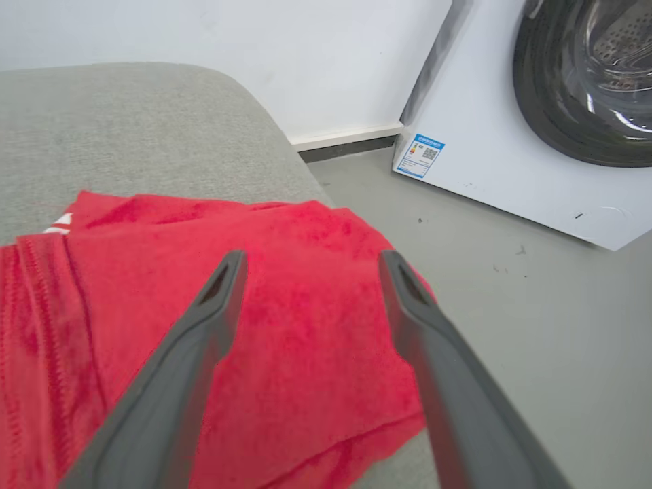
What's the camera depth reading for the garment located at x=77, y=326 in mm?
124 millimetres
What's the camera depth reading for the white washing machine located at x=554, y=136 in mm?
685 millimetres
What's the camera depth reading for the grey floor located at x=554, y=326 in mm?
751 millimetres
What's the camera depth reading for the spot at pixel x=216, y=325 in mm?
80 millimetres
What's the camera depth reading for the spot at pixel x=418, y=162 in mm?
819 millimetres
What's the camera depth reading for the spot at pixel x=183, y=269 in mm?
156 millimetres
